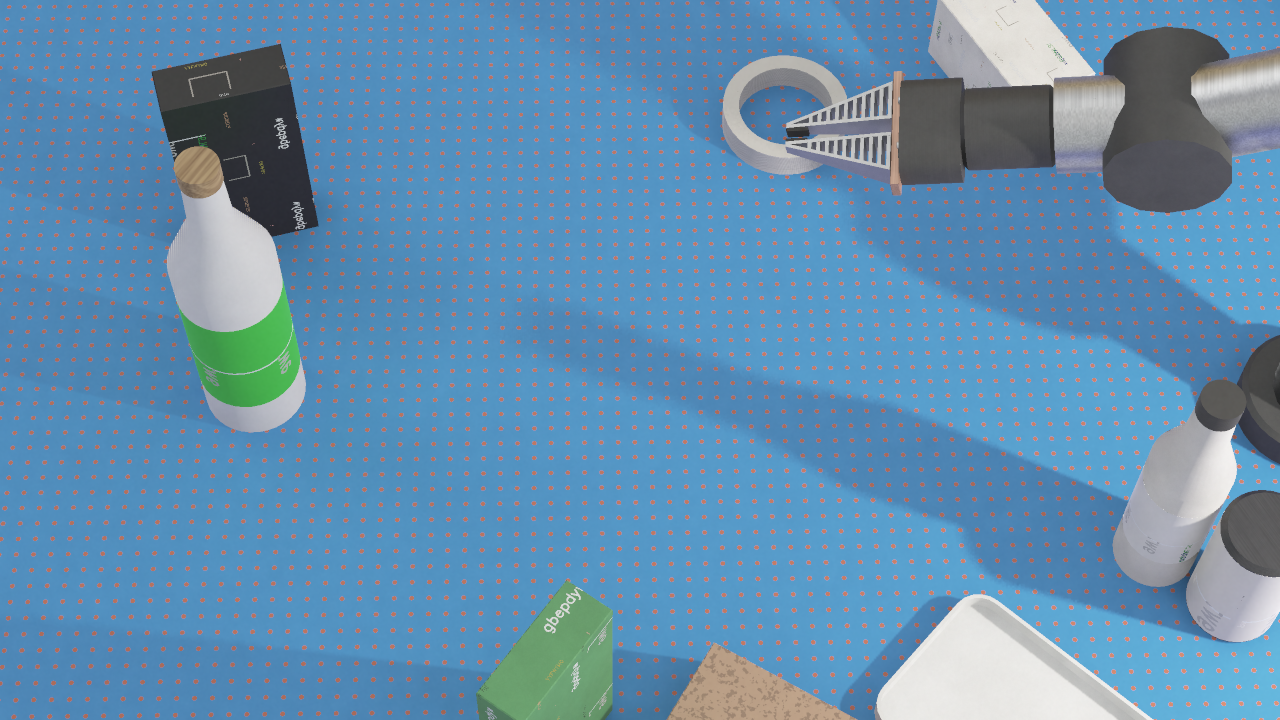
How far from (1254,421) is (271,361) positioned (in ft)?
2.40

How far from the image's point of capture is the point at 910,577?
5.729 ft

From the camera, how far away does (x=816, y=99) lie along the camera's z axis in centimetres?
195.9

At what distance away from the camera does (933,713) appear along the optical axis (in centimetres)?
169.1

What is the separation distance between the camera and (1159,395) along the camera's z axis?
5.985 feet

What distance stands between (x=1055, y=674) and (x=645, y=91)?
0.59 meters

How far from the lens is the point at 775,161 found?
190.7cm

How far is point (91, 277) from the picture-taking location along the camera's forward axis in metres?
1.87

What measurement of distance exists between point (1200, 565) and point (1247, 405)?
155 millimetres

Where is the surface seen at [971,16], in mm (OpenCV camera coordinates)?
(266, -276, 1910)

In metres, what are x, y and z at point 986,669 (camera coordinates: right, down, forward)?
(0.249, 0.222, 1.708)

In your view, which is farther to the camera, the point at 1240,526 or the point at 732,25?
the point at 732,25

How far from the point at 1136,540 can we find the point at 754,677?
29.4 cm

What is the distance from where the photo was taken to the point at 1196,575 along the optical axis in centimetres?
170.5

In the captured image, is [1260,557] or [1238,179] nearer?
[1260,557]

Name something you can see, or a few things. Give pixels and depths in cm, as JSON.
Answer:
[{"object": "box", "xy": [243, 132], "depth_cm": 176.0}]

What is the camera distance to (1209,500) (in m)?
1.62
